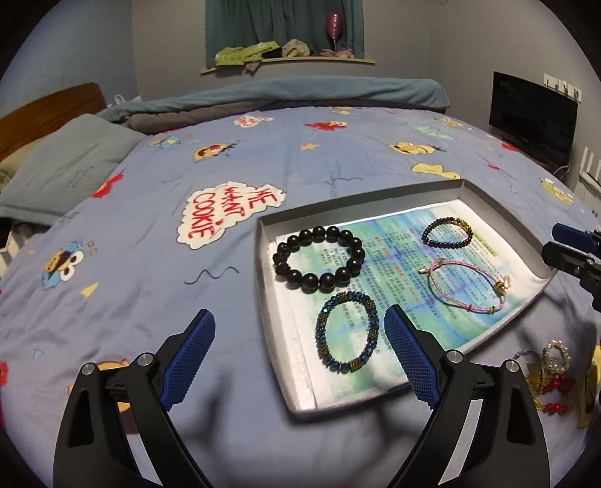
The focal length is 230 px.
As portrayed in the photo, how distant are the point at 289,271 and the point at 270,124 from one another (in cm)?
63.6

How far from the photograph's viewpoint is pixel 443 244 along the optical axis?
0.22m

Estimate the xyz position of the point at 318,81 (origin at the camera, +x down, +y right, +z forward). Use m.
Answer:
(-0.784, 0.085, 0.880)

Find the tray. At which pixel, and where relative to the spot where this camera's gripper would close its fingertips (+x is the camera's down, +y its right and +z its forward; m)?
[379,199], offset (-0.092, 0.093, 0.125)

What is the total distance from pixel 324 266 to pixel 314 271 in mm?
12

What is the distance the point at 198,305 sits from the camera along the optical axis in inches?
7.57

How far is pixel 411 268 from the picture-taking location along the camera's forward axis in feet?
0.67

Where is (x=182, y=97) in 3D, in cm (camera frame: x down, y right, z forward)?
(-71.8, -56.1, 82.0)

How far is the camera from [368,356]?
14.7 cm

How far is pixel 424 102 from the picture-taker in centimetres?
88.1

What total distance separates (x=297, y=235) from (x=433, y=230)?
0.526 ft

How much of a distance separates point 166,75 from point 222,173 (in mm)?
2069

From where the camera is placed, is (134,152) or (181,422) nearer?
(181,422)

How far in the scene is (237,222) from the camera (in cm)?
27.7

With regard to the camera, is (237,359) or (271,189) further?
(271,189)

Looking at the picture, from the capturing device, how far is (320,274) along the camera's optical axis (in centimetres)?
21.1

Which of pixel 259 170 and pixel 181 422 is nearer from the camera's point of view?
pixel 181 422

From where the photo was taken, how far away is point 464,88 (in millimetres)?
1223
